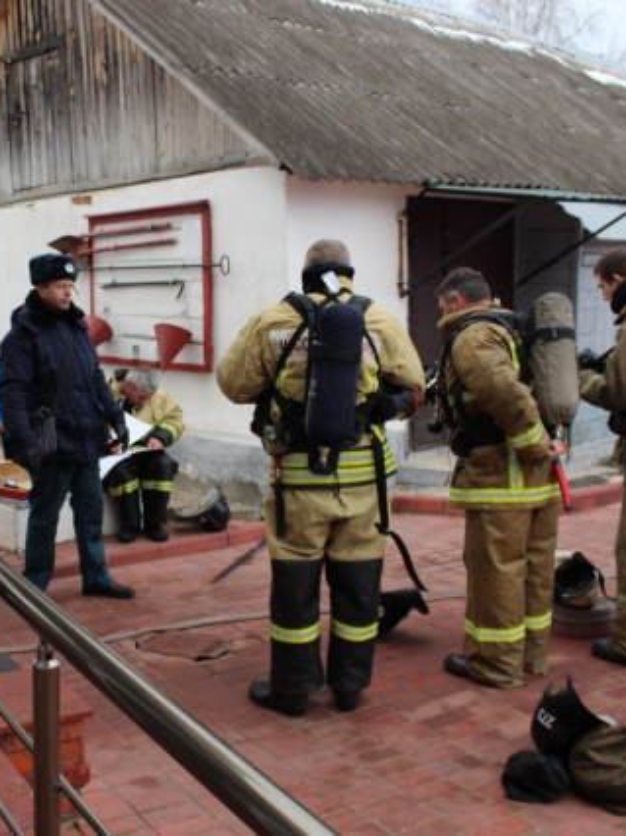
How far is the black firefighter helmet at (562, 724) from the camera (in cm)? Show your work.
Edge pixels: (581, 699), (535, 747)
Real span ≈ 25.1 cm
Apparent span = √((581 − 535)² + (747 − 699)²) = 66 px
Focal length ≈ 1030 px
Depth = focal length × real span ÷ apparent span = 1030 × 25.1 ÷ 66 = 391.7 cm
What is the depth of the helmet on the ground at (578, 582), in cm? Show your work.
Edge pixels: (578, 551), (578, 607)
Real span ≈ 30.6 cm
Apparent span = 607 − 551 = 56 px
Depth = focal length × real span ÷ apparent span = 1030 × 30.6 ÷ 56 = 562.8 cm
